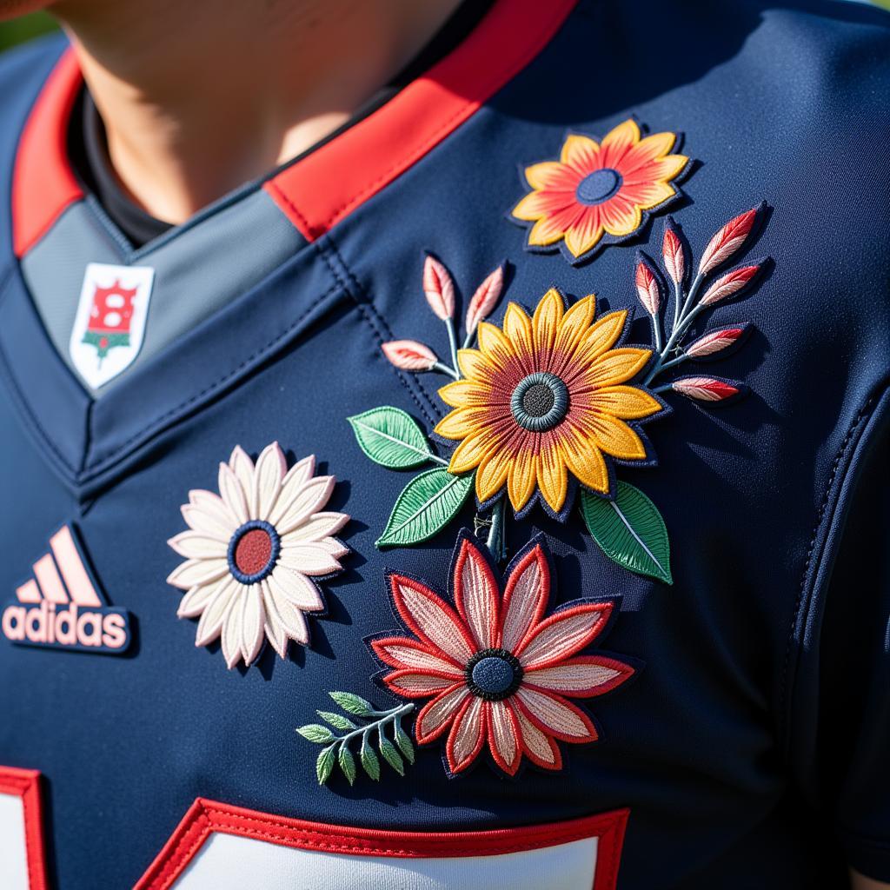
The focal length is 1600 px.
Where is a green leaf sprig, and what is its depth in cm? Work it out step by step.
Location: (362, 731)
Edges: (303, 738), (409, 737)
Span in pixels = √((409 - 303)² + (738 - 737)²) = 106 px
Real span ≈ 4.2 cm
Distance from the camera = focal length · real span / span in pixels = 1600 · 4.2 / 106 = 63.4 cm
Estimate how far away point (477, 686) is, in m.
0.625
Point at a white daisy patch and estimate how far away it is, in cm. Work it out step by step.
Location: (256, 554)
Edges: (226, 663), (283, 453)
Span in pixels = √((283 - 226)² + (663 - 453)²) = 218 px
Real span ≈ 8.9 cm
Distance from the camera = focal length · real span / span in pixels = 1600 · 8.9 / 218 = 65.3 cm
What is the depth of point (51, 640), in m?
0.706
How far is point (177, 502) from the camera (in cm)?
68.8
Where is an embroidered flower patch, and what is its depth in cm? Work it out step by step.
Location: (559, 399)
Edges: (377, 541), (766, 263)
Span in pixels = √((766 - 377)² + (541 - 263)²) = 478 px
Real span ≈ 18.9 cm
Distance from the camera = focal length · real span / span in pixels = 1600 · 18.9 / 478 = 63.3 cm
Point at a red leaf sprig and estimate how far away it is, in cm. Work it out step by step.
Location: (699, 300)
Edges: (679, 393), (734, 216)
Span in pixels = √((734 - 679)² + (393 - 216)²) = 185 px
Real span ≈ 7.3 cm
Distance from the camera = focal length · real span / span in pixels = 1600 · 7.3 / 185 = 63.1 cm
